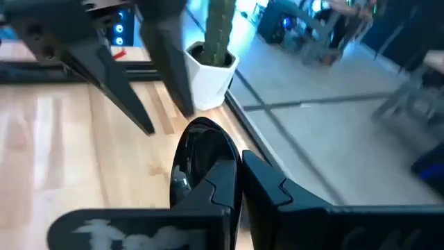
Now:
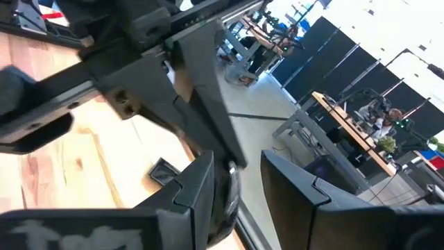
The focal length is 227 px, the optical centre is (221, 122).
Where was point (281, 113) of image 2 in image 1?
[379, 88]
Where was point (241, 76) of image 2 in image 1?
[320, 56]
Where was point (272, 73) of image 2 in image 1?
[362, 43]
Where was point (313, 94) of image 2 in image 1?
[426, 59]
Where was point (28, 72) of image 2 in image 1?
[105, 118]
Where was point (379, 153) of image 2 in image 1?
out of view
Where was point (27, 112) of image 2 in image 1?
moved
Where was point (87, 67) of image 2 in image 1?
moved
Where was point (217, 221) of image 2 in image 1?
moved
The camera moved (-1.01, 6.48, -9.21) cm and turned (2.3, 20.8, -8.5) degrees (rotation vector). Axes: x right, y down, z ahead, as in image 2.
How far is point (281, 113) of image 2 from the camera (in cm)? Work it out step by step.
Same point in image 1: (379, 88)
Lens distortion: small
Corrected for the turn = (379, 88) rotated by (-2.3, -20.8, 8.5) degrees = (280, 116)
Parallax in y = 116 - 113 = 3 px, too small to triangulate
Estimated depth ~ 417.1 cm
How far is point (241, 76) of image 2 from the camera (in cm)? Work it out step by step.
Same point in image 1: (320, 56)
Lens distortion: small
Corrected for the turn = (320, 56) rotated by (-2.3, -20.8, 8.5) degrees = (239, 79)
Parallax in y = 79 - 76 = 3 px, too small to triangulate
Estimated depth ~ 389.7 cm
